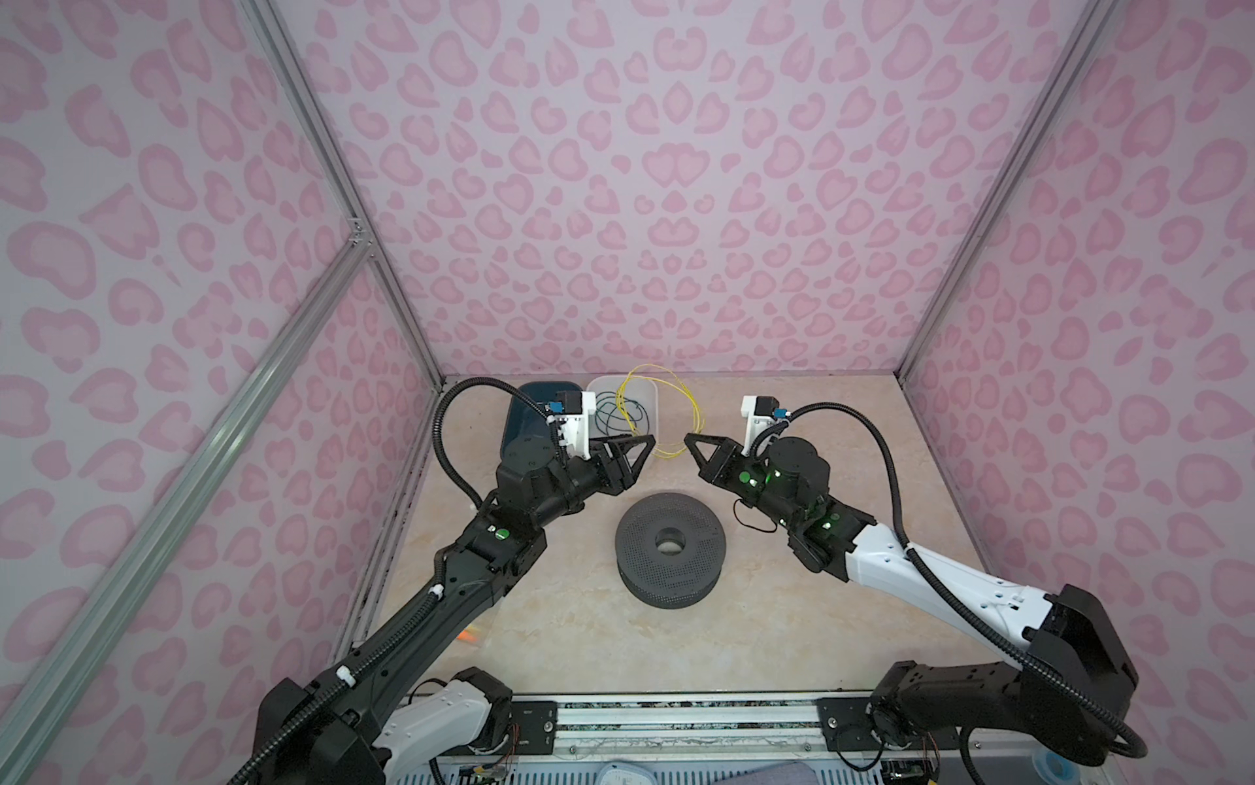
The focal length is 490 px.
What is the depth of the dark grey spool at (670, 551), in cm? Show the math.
Opposite edges: (614, 551), (727, 551)
Physical size ≈ 20.1 cm
Size in the image = 727 - 614 = 113 px
Depth = focal length · physical size / size in the image = 490 · 20.1 / 113 = 87.2 cm
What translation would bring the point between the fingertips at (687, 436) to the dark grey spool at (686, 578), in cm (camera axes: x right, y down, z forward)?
0.4, 24.5, 7.7
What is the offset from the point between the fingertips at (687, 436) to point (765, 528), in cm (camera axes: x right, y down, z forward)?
10.3, 12.7, -7.0
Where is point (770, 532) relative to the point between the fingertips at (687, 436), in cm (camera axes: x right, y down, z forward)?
11.1, 13.2, -7.2
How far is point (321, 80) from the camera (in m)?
0.78
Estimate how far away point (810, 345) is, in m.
1.21
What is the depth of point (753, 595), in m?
0.89
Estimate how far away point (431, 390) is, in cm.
126.2
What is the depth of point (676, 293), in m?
1.09
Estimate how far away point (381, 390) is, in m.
1.03
